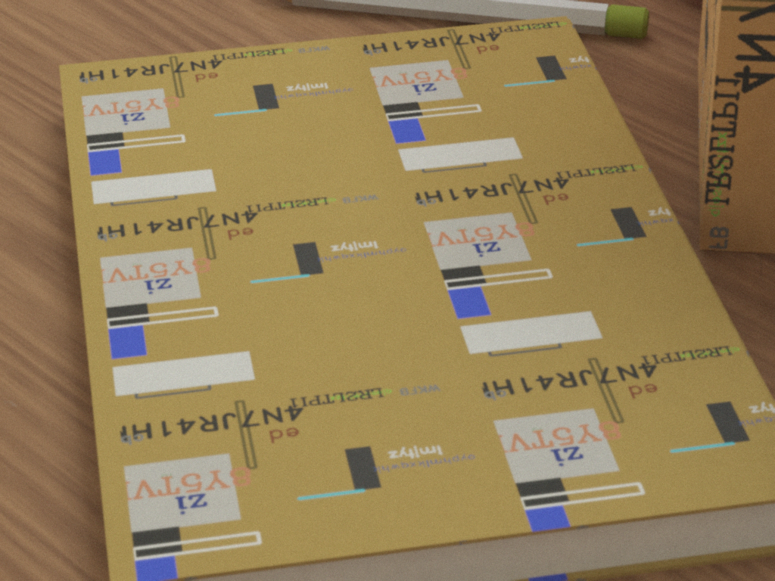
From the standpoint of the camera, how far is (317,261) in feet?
1.556

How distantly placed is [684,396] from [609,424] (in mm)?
19

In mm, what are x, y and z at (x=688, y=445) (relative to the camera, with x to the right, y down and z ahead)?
(61, 31, 418)

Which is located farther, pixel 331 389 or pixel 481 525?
pixel 331 389

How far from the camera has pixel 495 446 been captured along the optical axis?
419 millimetres

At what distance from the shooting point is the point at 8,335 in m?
0.478

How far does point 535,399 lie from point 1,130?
19.3cm

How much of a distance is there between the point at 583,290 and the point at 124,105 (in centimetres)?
14.0

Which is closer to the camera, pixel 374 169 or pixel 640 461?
pixel 640 461

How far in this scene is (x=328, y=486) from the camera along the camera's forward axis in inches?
16.13

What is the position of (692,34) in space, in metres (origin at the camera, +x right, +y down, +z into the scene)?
(0.087, -0.073, 0.592)

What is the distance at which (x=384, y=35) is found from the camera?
0.563m

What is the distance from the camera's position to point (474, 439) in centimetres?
42.1

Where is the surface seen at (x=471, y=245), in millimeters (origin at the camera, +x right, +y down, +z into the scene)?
(19, -10, 479)

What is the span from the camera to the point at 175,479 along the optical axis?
0.412m

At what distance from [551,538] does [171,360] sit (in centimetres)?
9.5

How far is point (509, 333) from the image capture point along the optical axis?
450mm

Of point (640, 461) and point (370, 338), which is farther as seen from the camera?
point (370, 338)

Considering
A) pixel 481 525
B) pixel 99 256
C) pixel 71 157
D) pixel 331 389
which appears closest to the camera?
pixel 481 525

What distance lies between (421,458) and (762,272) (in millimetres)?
120

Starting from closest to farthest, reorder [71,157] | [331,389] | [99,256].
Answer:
[331,389], [99,256], [71,157]

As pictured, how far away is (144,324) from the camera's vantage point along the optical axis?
455mm

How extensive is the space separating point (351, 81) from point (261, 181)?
0.053 m
